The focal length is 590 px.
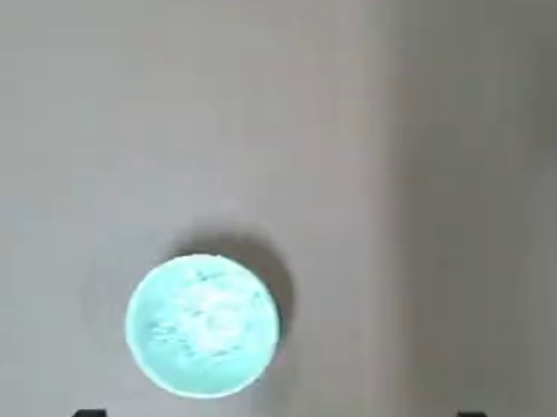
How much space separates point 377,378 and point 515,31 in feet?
1.18

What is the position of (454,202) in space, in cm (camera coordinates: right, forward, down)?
(17.1, 56.0, -0.6)

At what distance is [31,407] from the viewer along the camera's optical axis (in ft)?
1.99

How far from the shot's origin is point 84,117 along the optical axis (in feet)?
1.89

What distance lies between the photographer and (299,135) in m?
0.56

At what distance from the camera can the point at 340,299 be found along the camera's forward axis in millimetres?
575

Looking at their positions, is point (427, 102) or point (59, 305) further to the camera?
point (59, 305)

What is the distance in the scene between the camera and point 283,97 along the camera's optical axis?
563 mm

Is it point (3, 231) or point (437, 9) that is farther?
point (3, 231)

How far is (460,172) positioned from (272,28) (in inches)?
8.84

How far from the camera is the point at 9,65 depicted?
1.895 feet

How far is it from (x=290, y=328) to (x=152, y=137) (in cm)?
22.9

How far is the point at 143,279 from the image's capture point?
53.2 cm

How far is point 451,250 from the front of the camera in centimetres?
56.4

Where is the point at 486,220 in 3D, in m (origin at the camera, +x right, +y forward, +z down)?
(0.202, 0.559, 0.012)

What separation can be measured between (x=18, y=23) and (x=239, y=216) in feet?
0.90

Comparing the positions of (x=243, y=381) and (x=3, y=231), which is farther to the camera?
(x=3, y=231)

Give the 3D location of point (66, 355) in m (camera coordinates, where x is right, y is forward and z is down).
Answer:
(-0.212, 0.599, 0.148)

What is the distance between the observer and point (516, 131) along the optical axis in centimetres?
55.1

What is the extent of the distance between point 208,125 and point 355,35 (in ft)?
0.53

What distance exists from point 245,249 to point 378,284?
0.443ft
